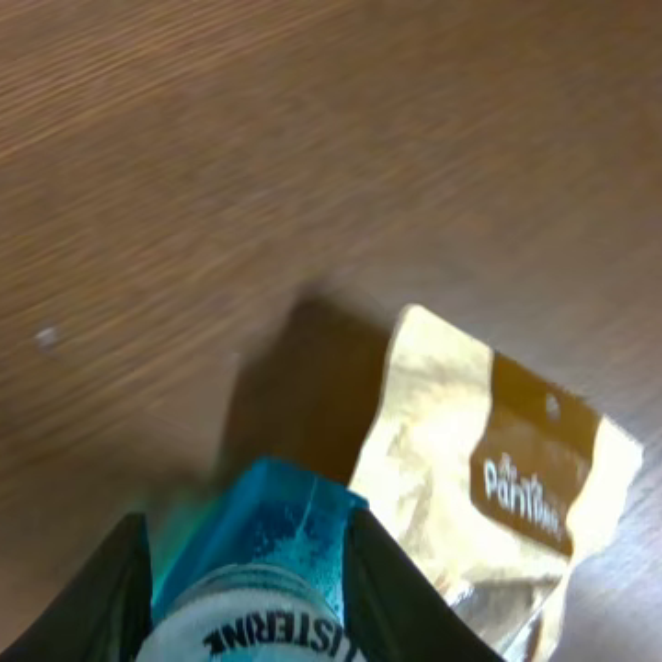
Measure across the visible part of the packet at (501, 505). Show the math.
True span ~ 10.6 cm
Opposite edges: (372, 430), (587, 555)
Span in pixels = sqrt((587 - 372)**2 + (555 - 430)**2) = 249 px
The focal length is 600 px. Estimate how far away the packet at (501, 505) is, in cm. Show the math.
Distance = focal length * true span / span in pixels = 600 * 10.6 / 249 = 25.5 cm
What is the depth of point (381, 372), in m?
0.257
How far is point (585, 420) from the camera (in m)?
0.256
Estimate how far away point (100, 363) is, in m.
0.226
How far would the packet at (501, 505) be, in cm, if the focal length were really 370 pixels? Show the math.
Distance = focal length * true span / span in pixels = 370 * 10.6 / 249 = 15.8 cm
